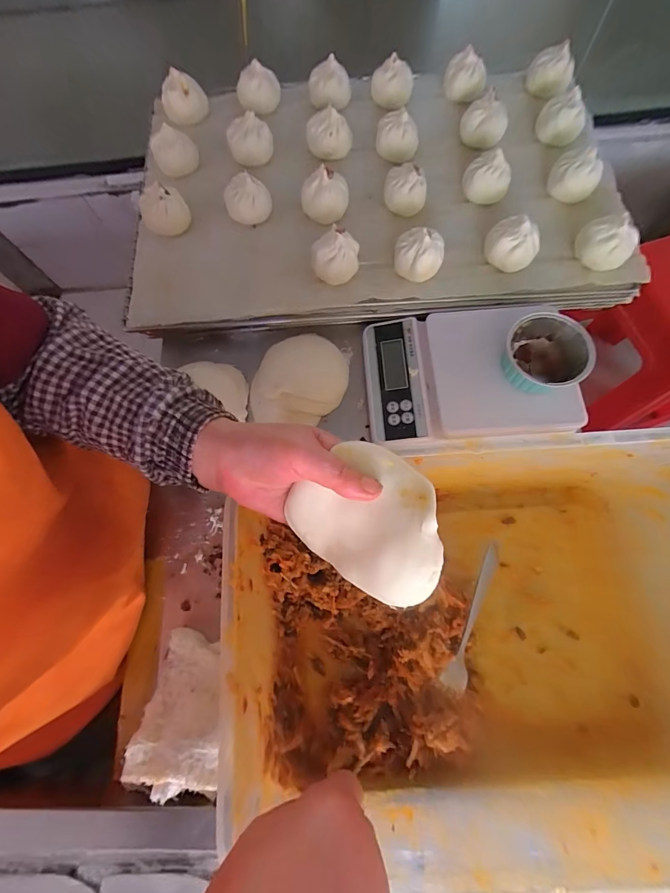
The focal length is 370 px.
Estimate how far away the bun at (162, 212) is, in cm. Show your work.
Opposite edges: (159, 182), (159, 235)
Actual size ≈ 6.4 cm
Size in the image = 235 − 182 = 53 px
Distance from the camera = focal length × actual size / size in the image = 370 × 6.4 / 53 = 44.7 cm
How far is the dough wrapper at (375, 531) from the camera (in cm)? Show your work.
Opposite edges: (294, 484), (429, 598)
Actual size ≈ 11.2 cm
Size in the image = √((429 − 294)² + (598 − 484)²) = 177 px
Distance from the camera = focal length × actual size / size in the image = 370 × 11.2 / 177 = 23.4 cm
